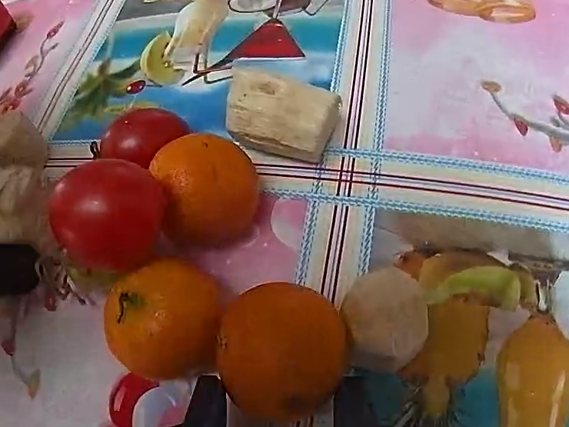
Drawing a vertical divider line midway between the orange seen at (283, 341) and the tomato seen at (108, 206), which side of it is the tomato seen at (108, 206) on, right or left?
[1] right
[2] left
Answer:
2
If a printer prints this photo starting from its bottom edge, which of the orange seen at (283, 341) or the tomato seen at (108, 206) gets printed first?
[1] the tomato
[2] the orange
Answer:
2
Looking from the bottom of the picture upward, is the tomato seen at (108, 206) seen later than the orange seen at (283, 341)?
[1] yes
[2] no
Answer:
1
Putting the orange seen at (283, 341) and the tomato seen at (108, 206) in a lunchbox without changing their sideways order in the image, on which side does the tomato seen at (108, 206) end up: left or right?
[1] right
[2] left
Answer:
2
